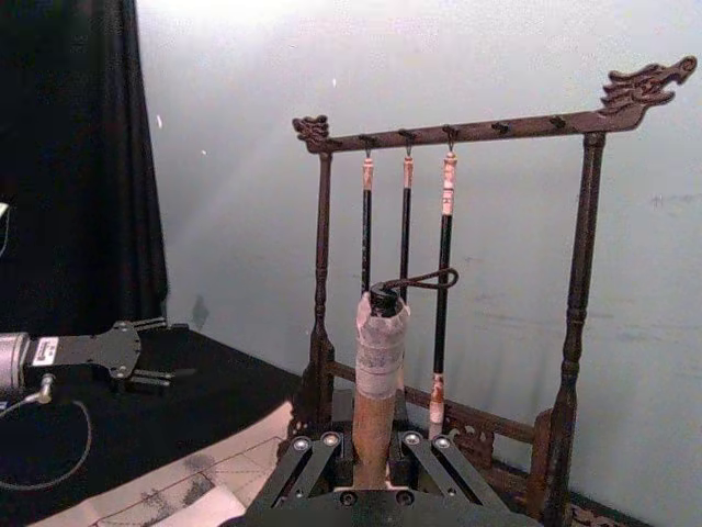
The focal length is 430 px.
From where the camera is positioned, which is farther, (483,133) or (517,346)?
(517,346)

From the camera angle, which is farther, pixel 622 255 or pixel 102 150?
pixel 102 150

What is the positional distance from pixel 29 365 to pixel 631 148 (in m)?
0.57

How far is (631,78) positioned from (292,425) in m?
0.42

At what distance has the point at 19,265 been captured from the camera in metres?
0.86

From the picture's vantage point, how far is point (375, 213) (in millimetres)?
571

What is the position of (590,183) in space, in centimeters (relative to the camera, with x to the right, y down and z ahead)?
(16.6, -5.5, 29.4)

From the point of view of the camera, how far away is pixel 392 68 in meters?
0.53

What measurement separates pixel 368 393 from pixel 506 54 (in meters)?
0.42

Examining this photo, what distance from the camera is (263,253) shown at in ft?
2.46

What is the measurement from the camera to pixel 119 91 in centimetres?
94.6

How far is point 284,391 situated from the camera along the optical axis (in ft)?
2.12

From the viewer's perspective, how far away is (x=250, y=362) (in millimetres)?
766

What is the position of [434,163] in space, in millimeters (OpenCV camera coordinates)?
(101, -117, 502)

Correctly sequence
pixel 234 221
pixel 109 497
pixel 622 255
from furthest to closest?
pixel 234 221, pixel 109 497, pixel 622 255

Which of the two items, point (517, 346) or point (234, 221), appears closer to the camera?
point (517, 346)

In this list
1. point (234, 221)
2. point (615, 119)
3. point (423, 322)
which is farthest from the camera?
point (234, 221)

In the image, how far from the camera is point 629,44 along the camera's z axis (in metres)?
0.36

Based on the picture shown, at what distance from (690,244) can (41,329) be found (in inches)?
42.48

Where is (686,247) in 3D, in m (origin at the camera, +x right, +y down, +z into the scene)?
(0.278, -0.013, 0.352)

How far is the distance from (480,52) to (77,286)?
0.92 metres

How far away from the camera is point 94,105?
3.086 feet

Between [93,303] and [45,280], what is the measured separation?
10.6cm
